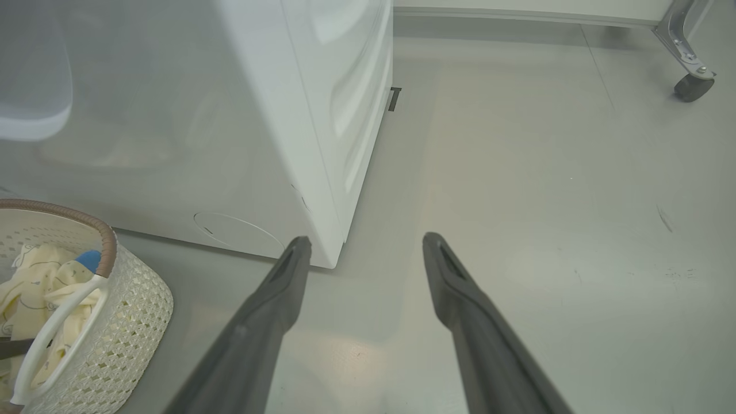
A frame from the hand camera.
[request] Tell me the distance from the viewpoint to the surface at (670, 95). [cm] No need to be exact. Just the number.
[reply] 55
[request] Tell me the distance from the viewpoint to the white washing machine located at (322, 115). [cm] No need to be exact. Just the number.
[reply] 25
[request] Tell me the distance from the viewpoint to the grey floor located at (546, 200). [cm] No need to be exact. Just the number.
[reply] 43
[request] Tell me the distance from the viewpoint to the cream basket located at (131, 322). [cm] No need to be exact. Just the number.
[reply] 30
[request] Tell me the distance from the viewpoint to the surface at (669, 213). [cm] No need to be exact. Just the number.
[reply] 41
